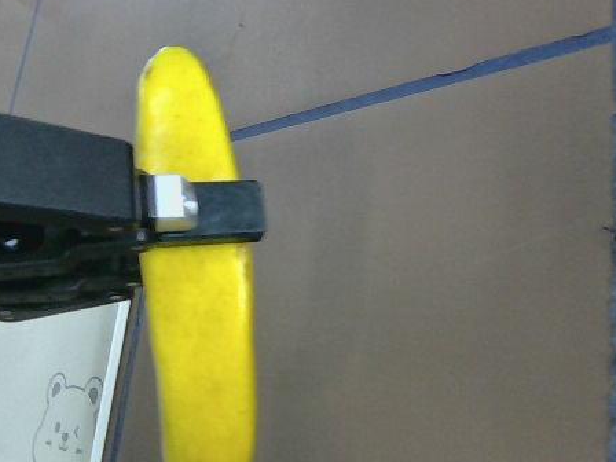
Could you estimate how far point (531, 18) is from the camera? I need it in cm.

Approximately 37.5 centimeters.

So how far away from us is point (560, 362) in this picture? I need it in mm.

Approximately 313 millimeters.

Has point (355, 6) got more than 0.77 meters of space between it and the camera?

No.

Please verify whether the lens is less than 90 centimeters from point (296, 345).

Yes.

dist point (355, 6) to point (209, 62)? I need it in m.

Approximately 0.170 meters.

